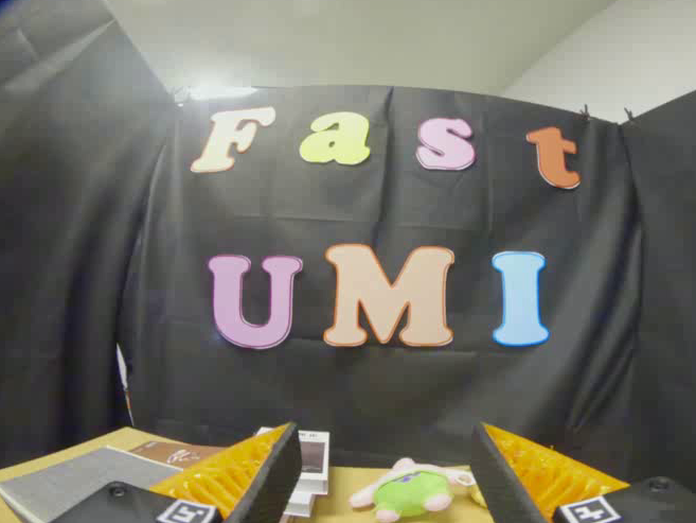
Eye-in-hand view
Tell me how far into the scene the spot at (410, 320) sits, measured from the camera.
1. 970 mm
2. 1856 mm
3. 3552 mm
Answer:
1. 970 mm
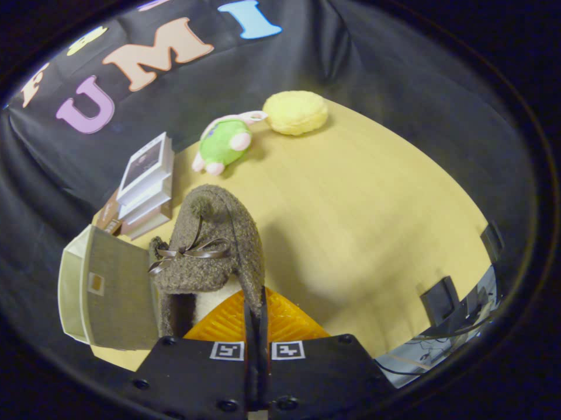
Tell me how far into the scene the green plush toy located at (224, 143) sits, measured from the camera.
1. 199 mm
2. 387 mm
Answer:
2. 387 mm
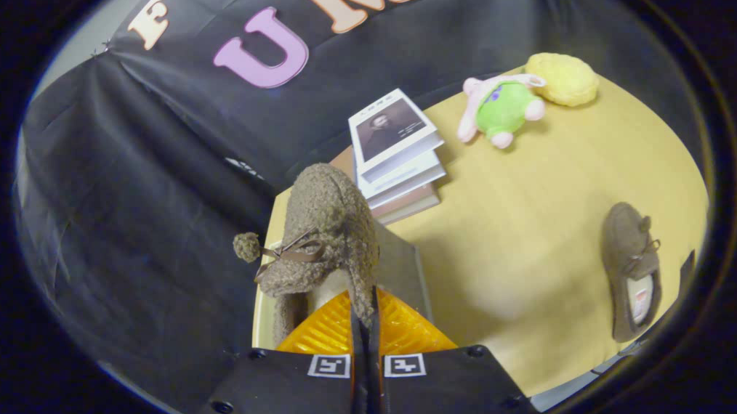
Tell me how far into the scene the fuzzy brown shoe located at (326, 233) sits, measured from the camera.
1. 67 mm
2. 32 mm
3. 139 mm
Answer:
3. 139 mm
